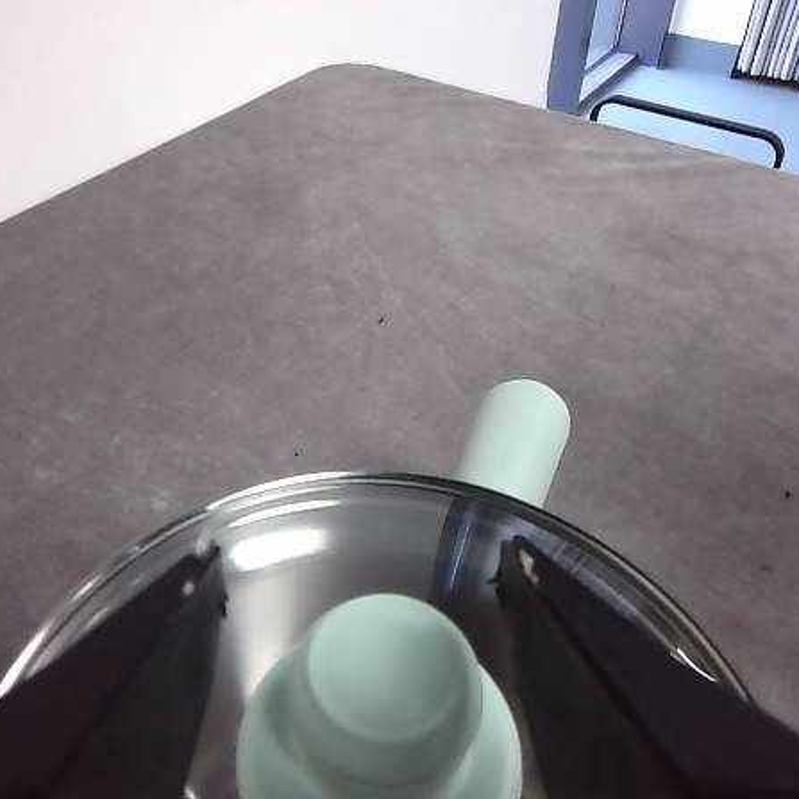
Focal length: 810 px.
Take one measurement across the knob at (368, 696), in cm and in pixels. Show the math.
Actual size ≈ 4.5 cm
Opposite edges: (252, 696), (503, 696)
Apparent size = 503 - 252 = 251 px
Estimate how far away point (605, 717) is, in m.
0.08
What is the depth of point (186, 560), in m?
0.11
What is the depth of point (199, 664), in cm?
10.9
